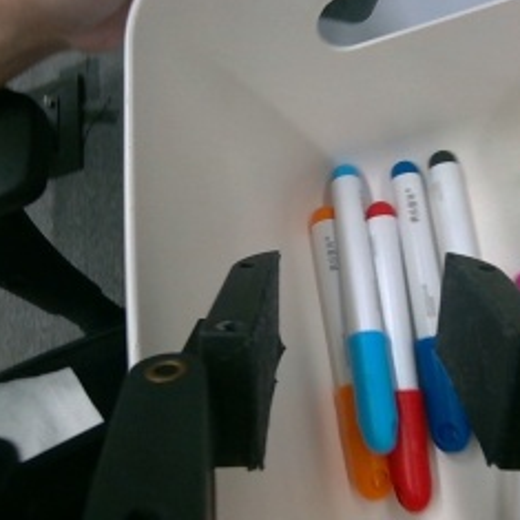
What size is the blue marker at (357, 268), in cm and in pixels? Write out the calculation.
Real size ≈ 13.3 cm
Endpoints: (345, 166), (381, 451)
Size in the image = √((381 − 345)² + (451 − 166)²) = 287 px
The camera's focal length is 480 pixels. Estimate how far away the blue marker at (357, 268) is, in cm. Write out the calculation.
Depth = focal length × real size / size in the image = 480 × 13.3 / 287 = 22.2 cm
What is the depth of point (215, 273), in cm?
13.7
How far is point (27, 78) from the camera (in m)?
1.34
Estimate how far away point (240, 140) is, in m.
0.18
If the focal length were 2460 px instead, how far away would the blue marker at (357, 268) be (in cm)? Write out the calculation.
Depth = focal length × real size / size in the image = 2460 × 13.3 / 287 = 114.0 cm
